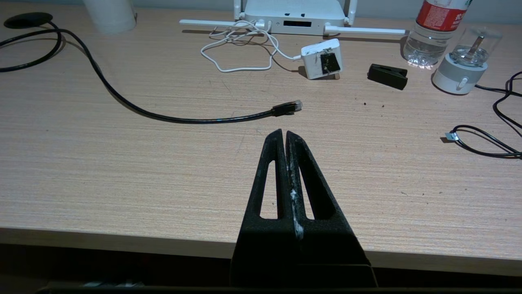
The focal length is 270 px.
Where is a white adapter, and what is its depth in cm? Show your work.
Position in the image: (321, 57)
Edge pixels: (304, 63), (341, 54)
Apparent span = √((341 − 304)² + (63 − 54)²) = 38 px
Physical span ≈ 5.9 cm
Distance from the camera = focal length × physical span ÷ apparent span = 270 × 5.9 ÷ 38 = 41.9 cm
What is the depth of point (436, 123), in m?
0.379
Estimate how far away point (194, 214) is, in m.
0.271
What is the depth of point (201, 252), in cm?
26.6
